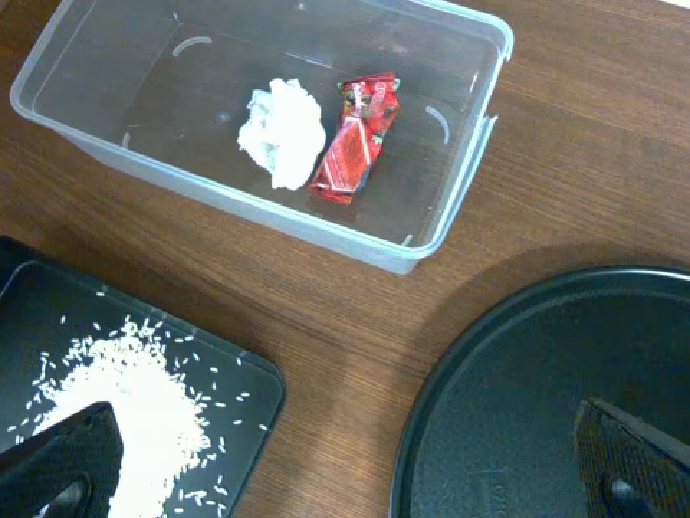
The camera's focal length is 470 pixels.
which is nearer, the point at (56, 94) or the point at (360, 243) point at (360, 243)
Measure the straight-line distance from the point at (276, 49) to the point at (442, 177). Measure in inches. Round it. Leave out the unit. 8
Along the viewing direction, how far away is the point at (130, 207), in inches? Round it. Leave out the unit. 16
